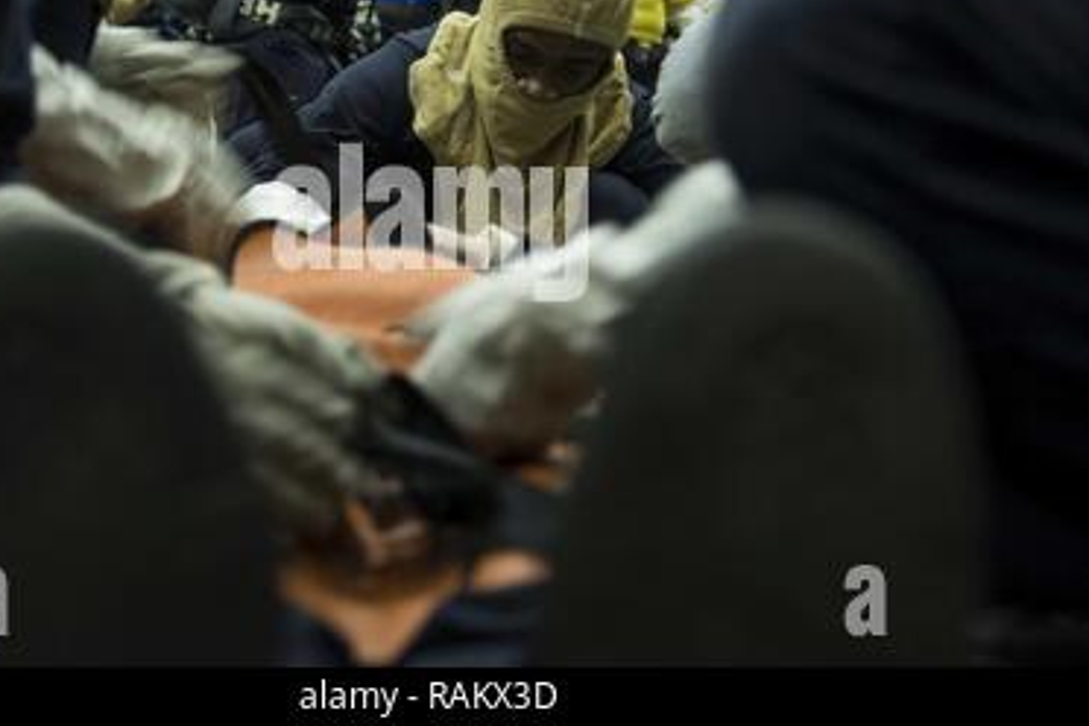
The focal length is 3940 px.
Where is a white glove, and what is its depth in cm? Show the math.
Location: (548, 338)
Endpoints: (446, 414), (730, 171)
Size in pixels = √((730 − 446)² + (414 − 171)²) = 374 px
Actual size ≈ 24.3 cm
Distance = focal length × actual size ÷ size in pixels = 3940 × 24.3 ÷ 374 = 256.0 cm
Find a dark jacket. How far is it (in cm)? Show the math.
Location: (396, 141)
Endpoints: (238, 136), (677, 171)
Size in pixels = √((677 − 238)² + (171 − 136)²) = 440 px
Actual size ≈ 49.5 cm
Distance = focal length × actual size ÷ size in pixels = 3940 × 49.5 ÷ 440 = 443.2 cm
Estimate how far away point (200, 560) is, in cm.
223.0
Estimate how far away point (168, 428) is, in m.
2.216
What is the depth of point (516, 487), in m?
2.551
